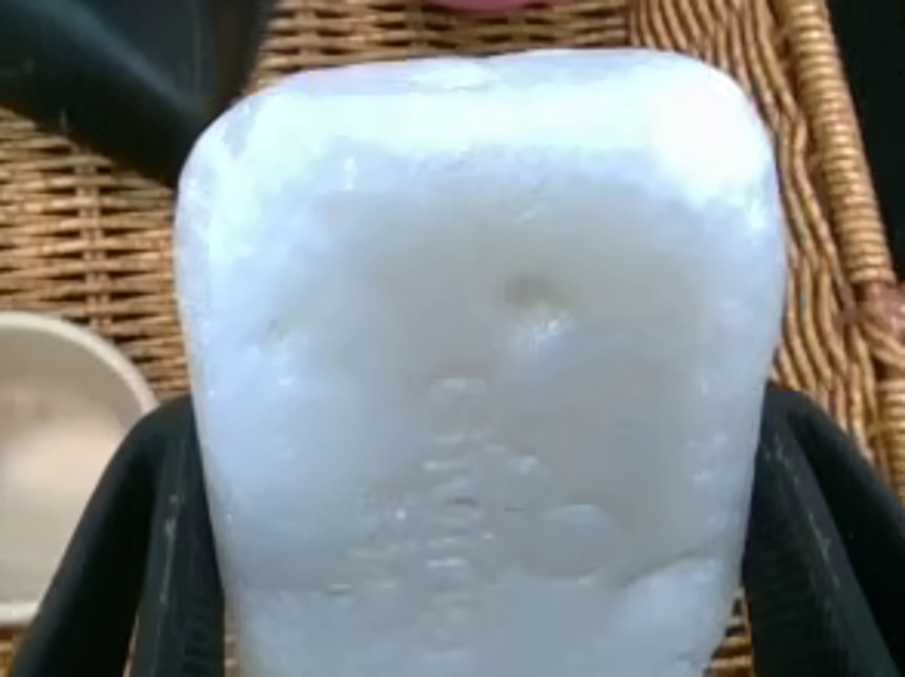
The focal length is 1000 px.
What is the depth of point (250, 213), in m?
0.086
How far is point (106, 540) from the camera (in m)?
0.096
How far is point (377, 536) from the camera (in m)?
0.101
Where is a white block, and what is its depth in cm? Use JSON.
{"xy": [478, 232], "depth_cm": 8.7}
